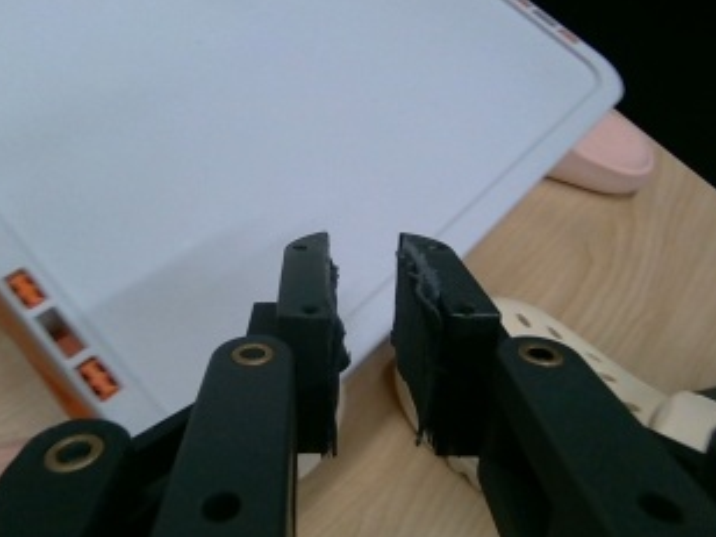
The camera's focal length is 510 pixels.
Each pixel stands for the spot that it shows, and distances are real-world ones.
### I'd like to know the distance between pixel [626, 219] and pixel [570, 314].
Approximately 0.136 m

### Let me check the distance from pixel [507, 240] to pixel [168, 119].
Approximately 0.315 m

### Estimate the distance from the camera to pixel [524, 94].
Approximately 0.205 m

